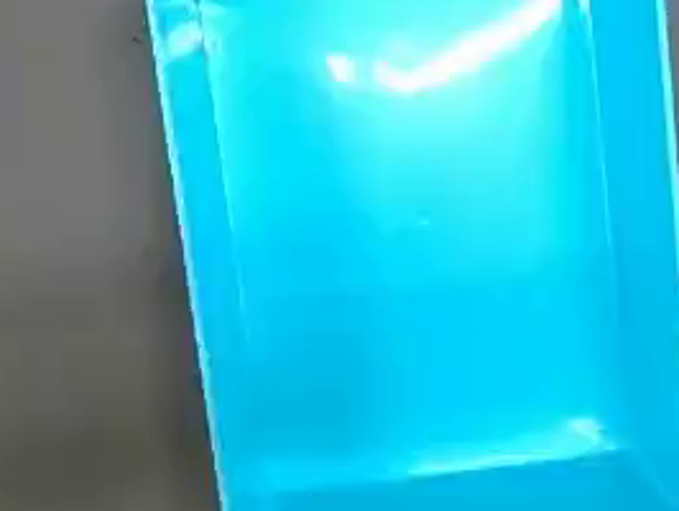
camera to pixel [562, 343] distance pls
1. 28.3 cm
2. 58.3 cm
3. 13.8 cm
2
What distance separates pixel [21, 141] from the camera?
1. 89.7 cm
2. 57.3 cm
2
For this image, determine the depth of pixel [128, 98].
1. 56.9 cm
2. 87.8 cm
1
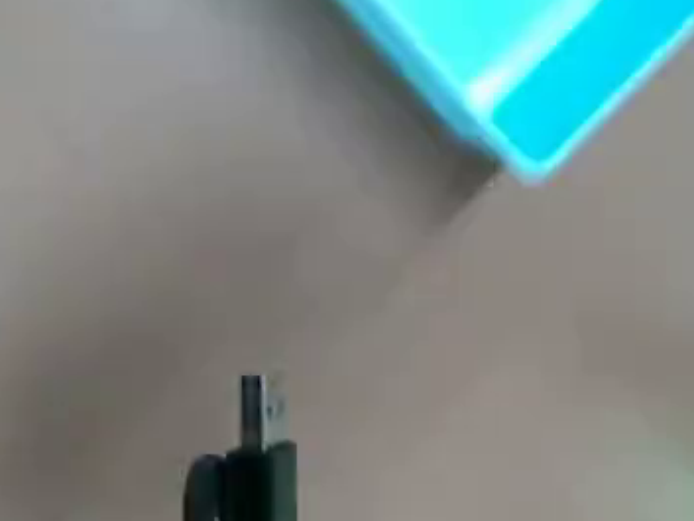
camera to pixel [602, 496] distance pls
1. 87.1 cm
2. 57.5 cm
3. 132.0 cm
2
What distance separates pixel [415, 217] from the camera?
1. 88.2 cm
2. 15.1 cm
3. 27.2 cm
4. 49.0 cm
4
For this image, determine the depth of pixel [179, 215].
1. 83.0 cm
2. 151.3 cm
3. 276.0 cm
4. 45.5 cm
4
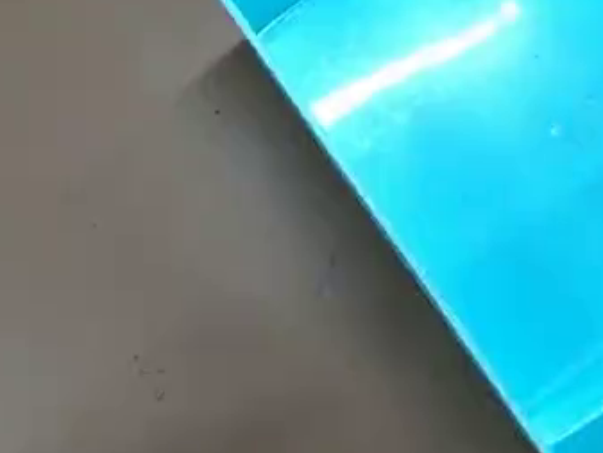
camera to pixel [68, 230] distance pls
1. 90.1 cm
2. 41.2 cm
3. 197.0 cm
2
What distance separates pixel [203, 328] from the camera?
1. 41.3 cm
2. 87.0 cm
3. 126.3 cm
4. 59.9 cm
1
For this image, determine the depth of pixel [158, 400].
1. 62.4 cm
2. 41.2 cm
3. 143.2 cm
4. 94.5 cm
2
